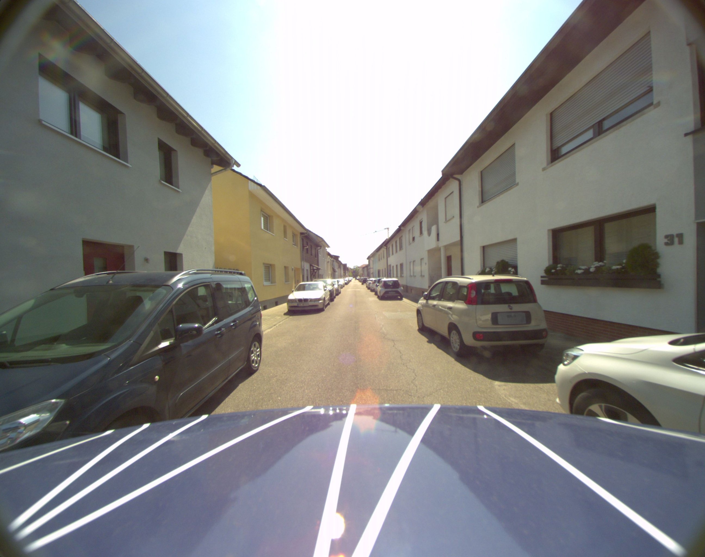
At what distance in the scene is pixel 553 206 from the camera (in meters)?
5.94

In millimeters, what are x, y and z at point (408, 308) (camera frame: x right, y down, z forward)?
(2922, 1410, 13132)

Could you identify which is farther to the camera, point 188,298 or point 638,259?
point 638,259

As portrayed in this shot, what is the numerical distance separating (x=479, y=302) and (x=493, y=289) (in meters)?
0.38

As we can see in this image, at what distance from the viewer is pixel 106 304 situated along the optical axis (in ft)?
7.77

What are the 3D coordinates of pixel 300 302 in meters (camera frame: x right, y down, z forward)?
(-2.48, 0.96, 11.38)

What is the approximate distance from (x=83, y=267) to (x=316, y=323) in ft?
20.2

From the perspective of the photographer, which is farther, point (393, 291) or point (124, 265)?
point (393, 291)

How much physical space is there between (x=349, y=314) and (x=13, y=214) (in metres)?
9.16

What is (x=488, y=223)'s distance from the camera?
879cm

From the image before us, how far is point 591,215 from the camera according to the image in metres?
5.01

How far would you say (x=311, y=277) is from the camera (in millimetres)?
26454

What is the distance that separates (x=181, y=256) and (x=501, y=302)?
802 cm

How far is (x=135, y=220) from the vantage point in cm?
546

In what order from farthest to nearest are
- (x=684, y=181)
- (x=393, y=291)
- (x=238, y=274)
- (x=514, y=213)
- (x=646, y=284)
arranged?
1. (x=393, y=291)
2. (x=238, y=274)
3. (x=514, y=213)
4. (x=646, y=284)
5. (x=684, y=181)

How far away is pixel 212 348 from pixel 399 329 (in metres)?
5.80

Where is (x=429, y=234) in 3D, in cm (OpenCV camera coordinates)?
(506, -309, 1646)

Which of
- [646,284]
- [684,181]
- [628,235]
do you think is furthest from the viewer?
[628,235]

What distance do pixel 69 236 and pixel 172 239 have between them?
2424 millimetres

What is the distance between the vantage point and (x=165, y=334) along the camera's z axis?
3.89 meters

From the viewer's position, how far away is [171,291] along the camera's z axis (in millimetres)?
2734

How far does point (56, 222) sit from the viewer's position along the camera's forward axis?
4.01 metres

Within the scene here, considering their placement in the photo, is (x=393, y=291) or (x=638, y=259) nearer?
(x=638, y=259)
